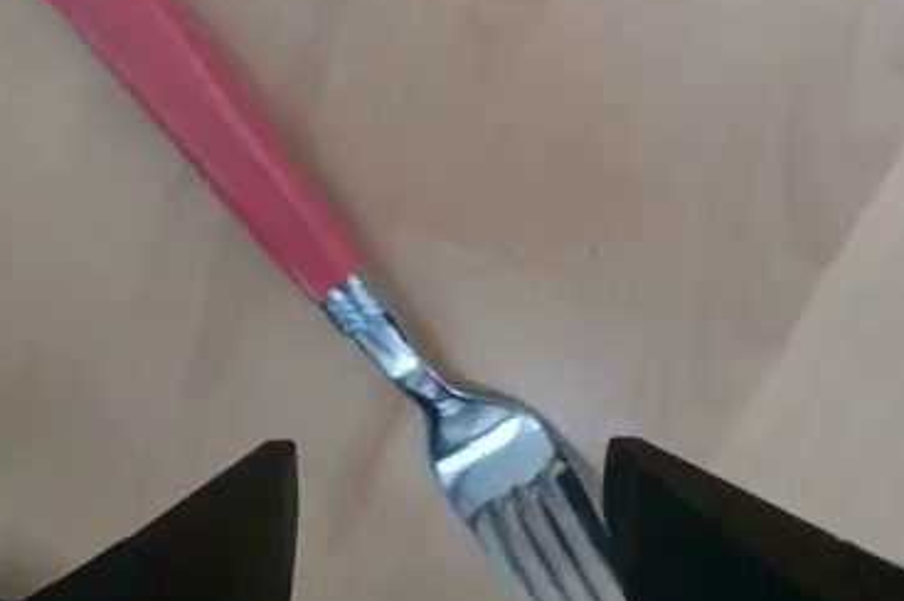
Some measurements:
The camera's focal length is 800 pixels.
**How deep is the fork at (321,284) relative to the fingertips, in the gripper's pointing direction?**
6.2 centimetres from the fingertips.

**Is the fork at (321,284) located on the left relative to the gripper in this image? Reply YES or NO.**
YES

